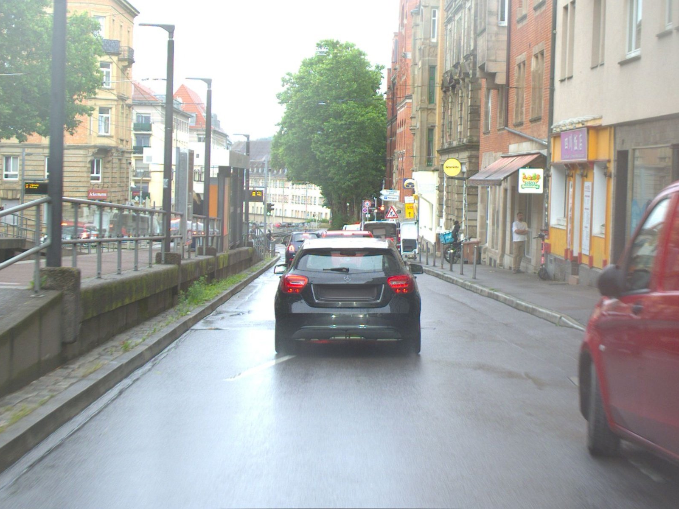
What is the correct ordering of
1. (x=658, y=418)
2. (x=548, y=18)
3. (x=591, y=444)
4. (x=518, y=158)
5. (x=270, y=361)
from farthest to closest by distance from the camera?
(x=518, y=158) → (x=548, y=18) → (x=270, y=361) → (x=591, y=444) → (x=658, y=418)

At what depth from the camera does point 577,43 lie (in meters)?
39.1

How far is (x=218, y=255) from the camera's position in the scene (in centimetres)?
3294

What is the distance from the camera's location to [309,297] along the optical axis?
1677cm

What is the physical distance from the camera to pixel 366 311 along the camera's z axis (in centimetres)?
1668

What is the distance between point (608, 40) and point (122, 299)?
69.0 feet

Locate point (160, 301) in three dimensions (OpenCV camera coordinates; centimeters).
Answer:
(-259, 68, 2107)

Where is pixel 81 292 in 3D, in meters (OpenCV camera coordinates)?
(-2.48, 0.36, 13.93)

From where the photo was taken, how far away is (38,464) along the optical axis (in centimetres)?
912

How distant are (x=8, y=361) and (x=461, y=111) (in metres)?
61.6

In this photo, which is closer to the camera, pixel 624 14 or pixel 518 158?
pixel 624 14

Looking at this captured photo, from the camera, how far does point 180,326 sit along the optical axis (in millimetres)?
19990

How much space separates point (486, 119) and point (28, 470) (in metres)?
54.0

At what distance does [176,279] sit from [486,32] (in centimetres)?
4169

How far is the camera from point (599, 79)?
116 ft

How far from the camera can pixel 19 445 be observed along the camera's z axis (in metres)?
9.16

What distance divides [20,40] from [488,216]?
24.0 m

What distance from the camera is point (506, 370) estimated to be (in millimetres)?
15464

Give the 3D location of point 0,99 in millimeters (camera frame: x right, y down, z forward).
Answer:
(-14748, -6695, 63167)

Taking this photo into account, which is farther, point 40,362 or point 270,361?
point 270,361

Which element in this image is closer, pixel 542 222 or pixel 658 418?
pixel 658 418

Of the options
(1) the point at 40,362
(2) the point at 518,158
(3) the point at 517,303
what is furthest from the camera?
(2) the point at 518,158

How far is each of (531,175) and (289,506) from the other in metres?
33.9
